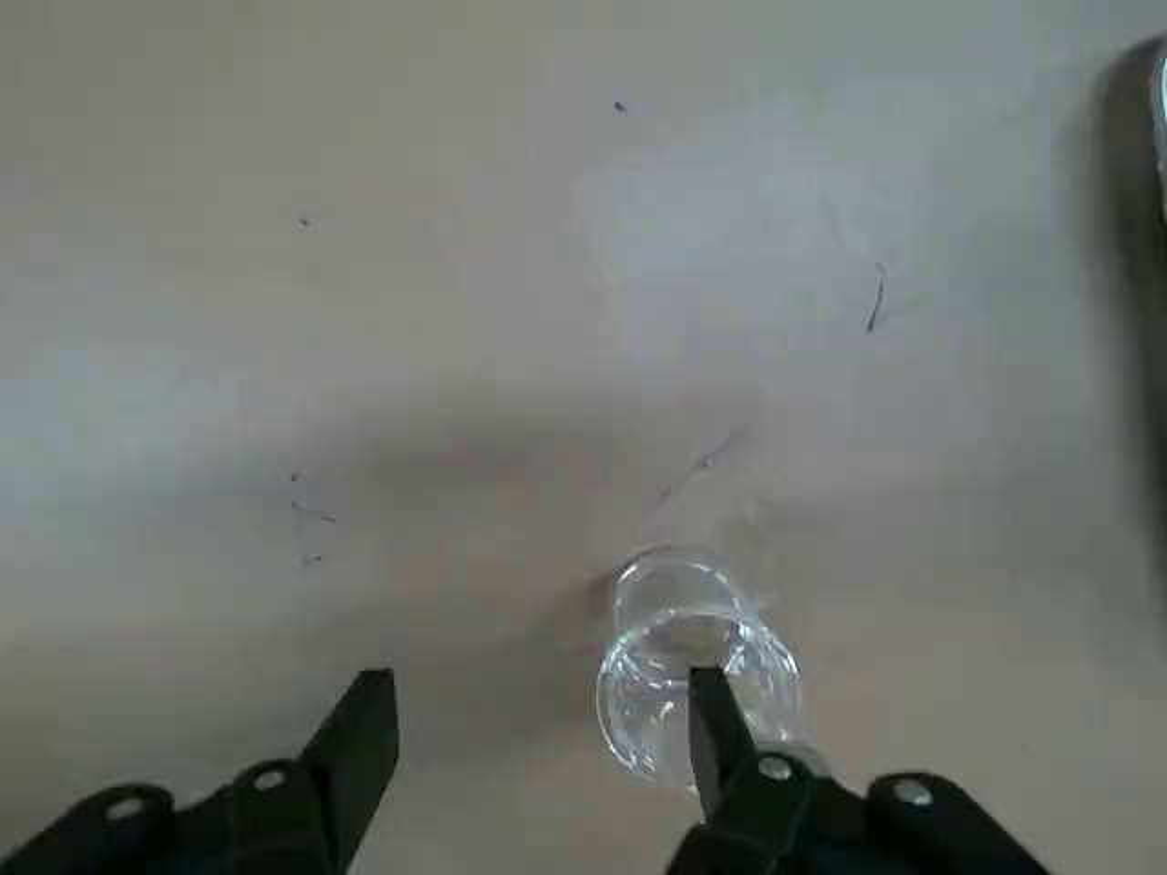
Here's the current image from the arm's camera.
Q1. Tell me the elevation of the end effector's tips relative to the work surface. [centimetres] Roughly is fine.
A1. 8 centimetres.

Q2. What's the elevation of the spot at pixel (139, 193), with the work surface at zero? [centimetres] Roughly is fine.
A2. 0 centimetres.

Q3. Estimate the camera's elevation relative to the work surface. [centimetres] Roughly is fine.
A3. 22 centimetres.

